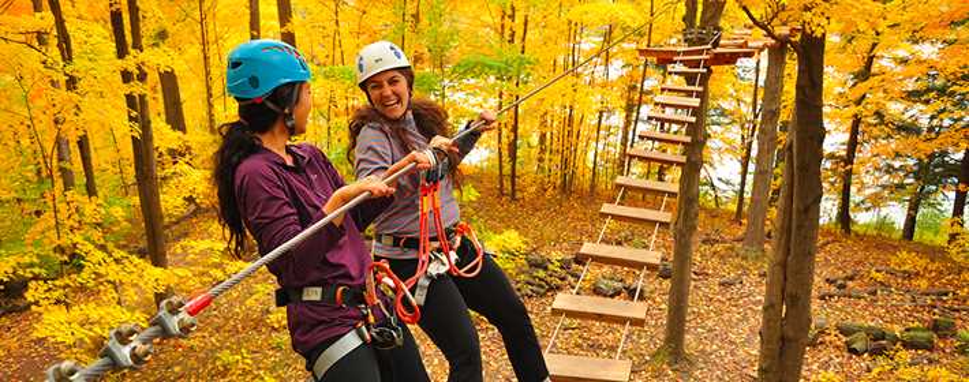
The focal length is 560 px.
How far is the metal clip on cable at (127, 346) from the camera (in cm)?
119.5
